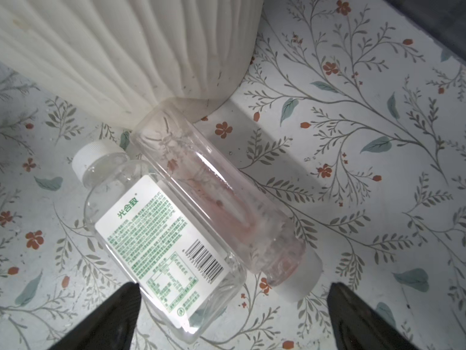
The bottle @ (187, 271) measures 0.07 meters across.
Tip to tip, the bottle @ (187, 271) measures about 0.16 meters.
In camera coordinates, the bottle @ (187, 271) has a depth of 0.14 meters.
